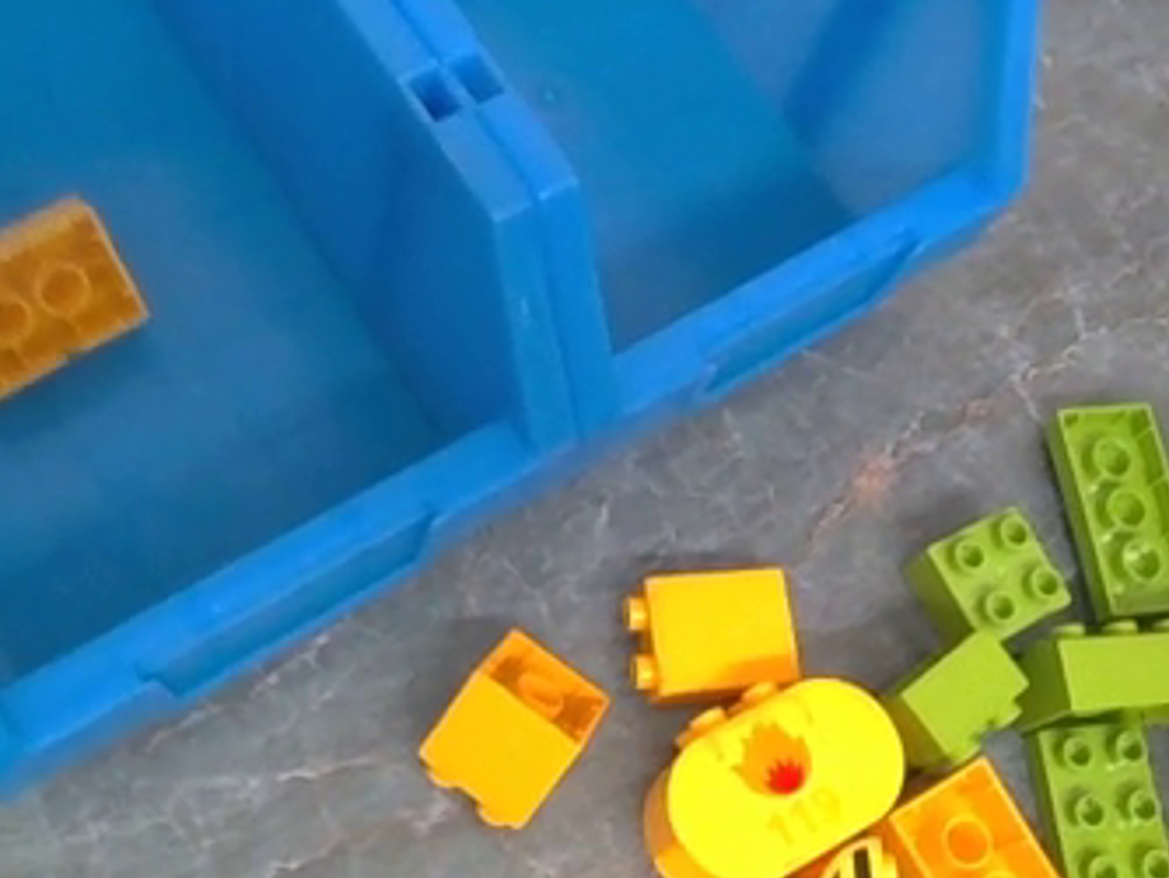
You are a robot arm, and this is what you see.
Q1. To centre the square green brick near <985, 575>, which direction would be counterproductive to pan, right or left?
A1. left

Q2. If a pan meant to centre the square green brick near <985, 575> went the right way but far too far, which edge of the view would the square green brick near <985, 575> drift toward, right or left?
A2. left

